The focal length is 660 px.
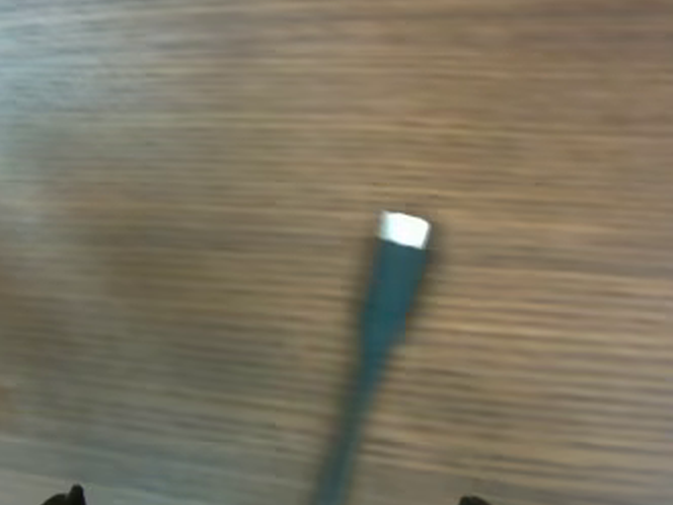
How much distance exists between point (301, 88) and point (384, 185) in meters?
0.031

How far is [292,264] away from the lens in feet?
0.545

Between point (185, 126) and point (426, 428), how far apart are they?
0.321 feet

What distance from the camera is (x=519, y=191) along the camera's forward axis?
15.7 centimetres

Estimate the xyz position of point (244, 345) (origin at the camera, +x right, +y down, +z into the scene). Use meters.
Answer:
(-0.024, 0.024, 0.170)

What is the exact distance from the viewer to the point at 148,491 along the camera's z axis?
0.177 meters

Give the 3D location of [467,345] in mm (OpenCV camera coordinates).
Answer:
(31, 23, 161)

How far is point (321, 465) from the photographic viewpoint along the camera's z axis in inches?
6.65

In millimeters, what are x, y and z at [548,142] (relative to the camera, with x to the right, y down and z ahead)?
(47, -25, 155)

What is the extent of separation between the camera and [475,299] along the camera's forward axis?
0.526 ft

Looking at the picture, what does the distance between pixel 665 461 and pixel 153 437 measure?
128mm

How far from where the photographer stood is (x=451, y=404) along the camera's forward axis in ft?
0.534

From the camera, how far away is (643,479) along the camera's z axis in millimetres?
157

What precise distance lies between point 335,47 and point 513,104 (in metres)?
0.044

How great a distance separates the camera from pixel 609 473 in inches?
6.24

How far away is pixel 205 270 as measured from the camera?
0.170 m

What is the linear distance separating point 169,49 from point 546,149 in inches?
3.74

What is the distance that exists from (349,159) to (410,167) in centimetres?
1.5
